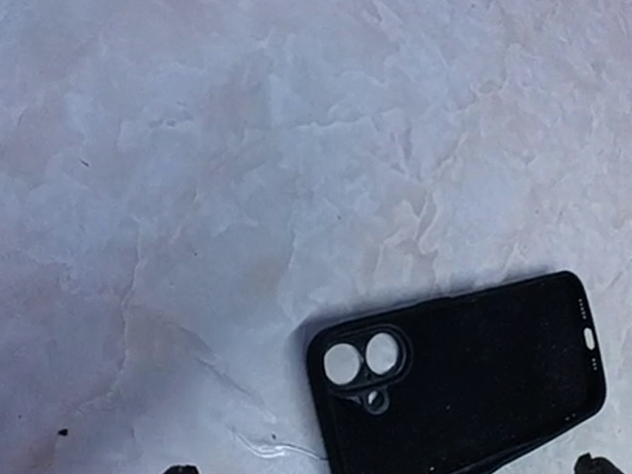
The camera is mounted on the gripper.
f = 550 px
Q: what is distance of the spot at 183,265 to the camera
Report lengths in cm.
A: It's 19.2 centimetres away.
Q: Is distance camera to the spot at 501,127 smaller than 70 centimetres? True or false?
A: True.
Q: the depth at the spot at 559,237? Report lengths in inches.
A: I'd estimate 10.7 inches.
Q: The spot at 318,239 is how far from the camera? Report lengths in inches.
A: Close to 8.5 inches.
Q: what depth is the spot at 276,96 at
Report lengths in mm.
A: About 225 millimetres from the camera.
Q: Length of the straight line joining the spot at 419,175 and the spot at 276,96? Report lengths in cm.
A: ~7.3 centimetres
